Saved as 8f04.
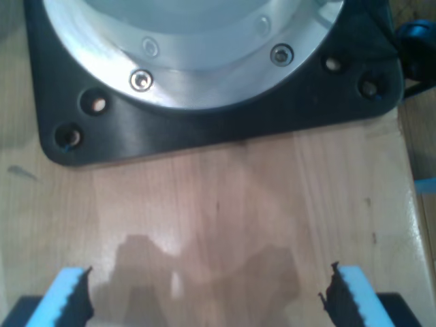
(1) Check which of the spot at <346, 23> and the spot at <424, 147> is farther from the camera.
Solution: The spot at <424, 147>.
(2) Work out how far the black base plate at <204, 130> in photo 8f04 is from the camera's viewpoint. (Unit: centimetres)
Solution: 15.7 cm.
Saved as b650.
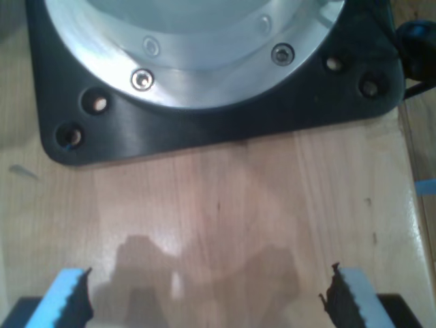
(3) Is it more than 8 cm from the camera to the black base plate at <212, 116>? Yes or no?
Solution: Yes.
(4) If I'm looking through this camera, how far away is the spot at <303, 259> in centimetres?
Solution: 16.7 cm.
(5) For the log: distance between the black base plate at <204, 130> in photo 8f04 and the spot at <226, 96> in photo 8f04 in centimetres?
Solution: 1.5 cm.
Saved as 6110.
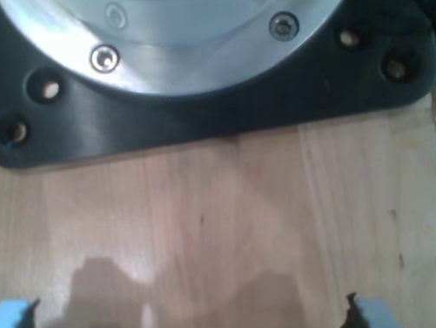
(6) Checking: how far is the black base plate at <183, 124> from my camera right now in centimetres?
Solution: 16.6 cm.
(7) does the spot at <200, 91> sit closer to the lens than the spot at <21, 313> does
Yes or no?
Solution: No.
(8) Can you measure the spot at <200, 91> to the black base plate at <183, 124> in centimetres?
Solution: 1.8 cm.
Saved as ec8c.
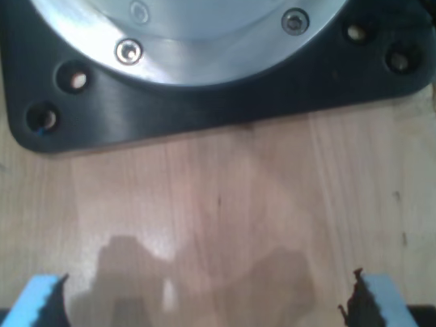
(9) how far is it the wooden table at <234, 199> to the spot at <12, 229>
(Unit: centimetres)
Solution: 7.9 cm.
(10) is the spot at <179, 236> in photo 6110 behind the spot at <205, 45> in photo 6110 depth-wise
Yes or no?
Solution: Yes.
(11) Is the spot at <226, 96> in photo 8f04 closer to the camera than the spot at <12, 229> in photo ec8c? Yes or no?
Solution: Yes.
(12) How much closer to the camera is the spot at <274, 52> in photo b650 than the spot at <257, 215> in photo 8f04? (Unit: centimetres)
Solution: 3.4 cm.
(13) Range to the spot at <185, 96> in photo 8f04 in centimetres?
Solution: 15.2 cm.
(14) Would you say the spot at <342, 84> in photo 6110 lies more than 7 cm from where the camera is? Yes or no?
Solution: Yes.
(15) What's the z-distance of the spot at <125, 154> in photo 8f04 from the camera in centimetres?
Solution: 17.0 cm.
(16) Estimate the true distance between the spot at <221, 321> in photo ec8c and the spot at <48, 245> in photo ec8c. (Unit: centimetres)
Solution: 6.6 cm.
